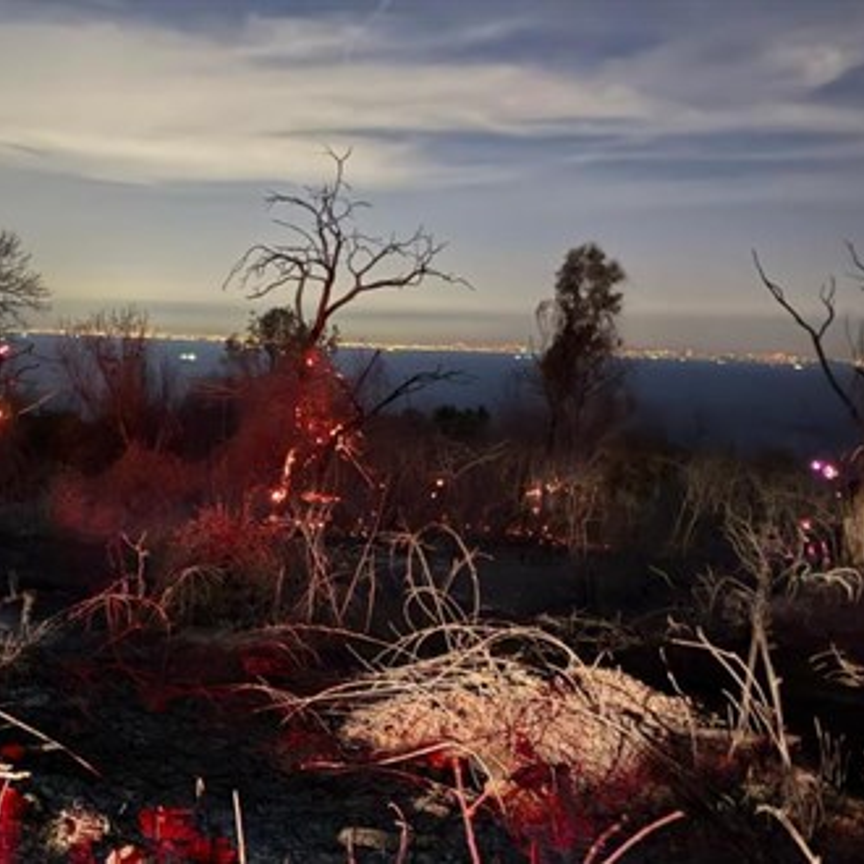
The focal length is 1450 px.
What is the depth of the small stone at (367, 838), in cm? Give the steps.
Opposite edges: (336, 834), (398, 842)
Real size ≈ 27.2 cm
Size in pixels = sqrt((398 - 336)^2 + (842 - 834)^2) = 63 px
Distance from the camera = focal length * real size / size in pixels = 1450 * 27.2 / 63 = 626.0 cm
